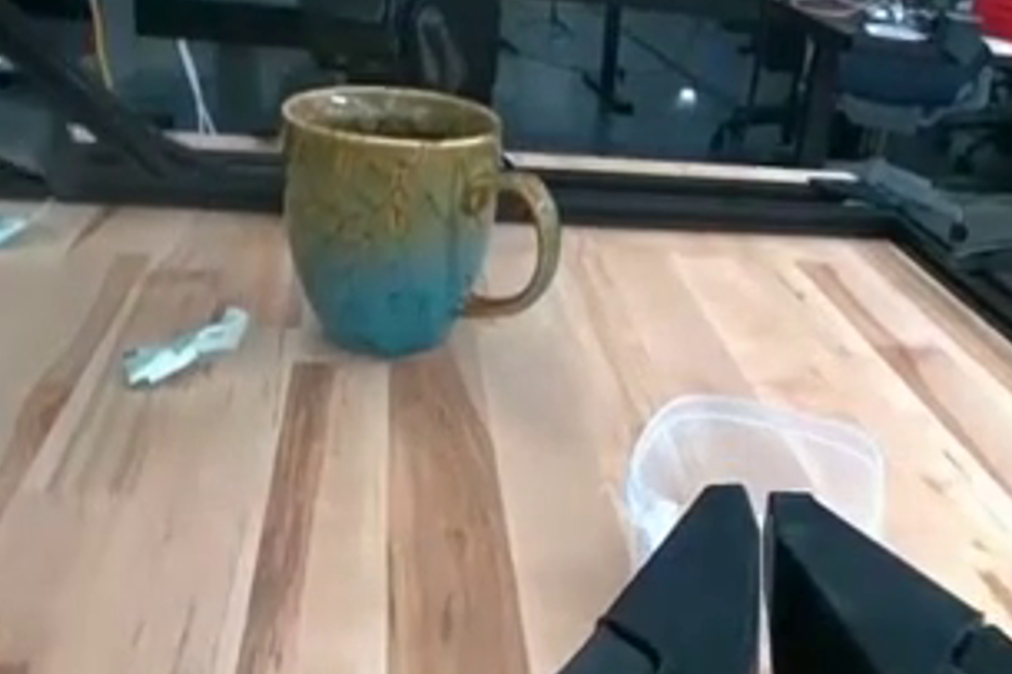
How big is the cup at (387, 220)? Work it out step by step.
Real size ≈ 12.6 cm
Edges: (286, 225), (555, 214)
Apparent size = sqrt((555 - 286)^2 + (225 - 214)^2) = 269 px
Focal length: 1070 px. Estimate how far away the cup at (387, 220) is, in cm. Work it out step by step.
Depth = focal length * real size / apparent size = 1070 * 12.6 / 269 = 50.1 cm
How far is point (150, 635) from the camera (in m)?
0.332
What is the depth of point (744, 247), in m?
0.752
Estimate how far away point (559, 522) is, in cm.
41.7
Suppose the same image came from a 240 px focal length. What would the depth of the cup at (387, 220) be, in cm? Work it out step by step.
Depth = focal length * real size / apparent size = 240 * 12.6 / 269 = 11.2 cm
